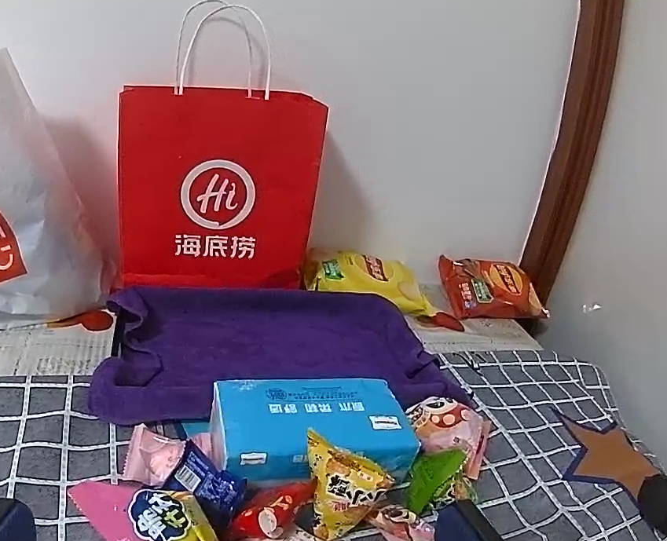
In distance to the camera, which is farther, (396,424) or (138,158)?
(138,158)

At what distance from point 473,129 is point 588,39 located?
284mm

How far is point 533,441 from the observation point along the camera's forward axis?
1.554 feet

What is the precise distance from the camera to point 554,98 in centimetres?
73.3

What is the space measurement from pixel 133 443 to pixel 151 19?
48.6 centimetres

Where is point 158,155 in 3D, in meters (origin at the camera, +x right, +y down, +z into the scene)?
(-0.184, -0.132, 0.497)

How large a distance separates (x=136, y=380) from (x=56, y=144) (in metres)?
0.337

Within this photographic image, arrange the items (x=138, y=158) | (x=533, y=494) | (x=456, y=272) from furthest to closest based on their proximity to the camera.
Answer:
(x=456, y=272) > (x=138, y=158) > (x=533, y=494)

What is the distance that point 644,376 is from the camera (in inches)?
24.24

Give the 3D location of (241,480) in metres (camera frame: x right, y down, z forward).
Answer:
(-0.061, 0.144, 0.306)

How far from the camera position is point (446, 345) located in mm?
630

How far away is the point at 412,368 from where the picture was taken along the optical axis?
512 millimetres

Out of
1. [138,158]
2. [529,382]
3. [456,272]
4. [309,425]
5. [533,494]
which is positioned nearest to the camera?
[309,425]

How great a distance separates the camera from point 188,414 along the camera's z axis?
15.27 inches

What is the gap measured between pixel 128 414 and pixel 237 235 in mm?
262

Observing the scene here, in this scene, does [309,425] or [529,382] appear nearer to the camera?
[309,425]

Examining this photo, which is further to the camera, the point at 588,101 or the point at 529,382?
the point at 588,101

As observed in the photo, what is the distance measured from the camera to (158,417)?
377 millimetres

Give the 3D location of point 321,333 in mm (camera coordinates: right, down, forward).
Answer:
(-14, 76, 582)

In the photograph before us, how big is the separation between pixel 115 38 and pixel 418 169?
0.459 meters

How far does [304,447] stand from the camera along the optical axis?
1.084ft

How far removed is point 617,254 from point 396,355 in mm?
442

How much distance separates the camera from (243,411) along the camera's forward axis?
0.348 metres
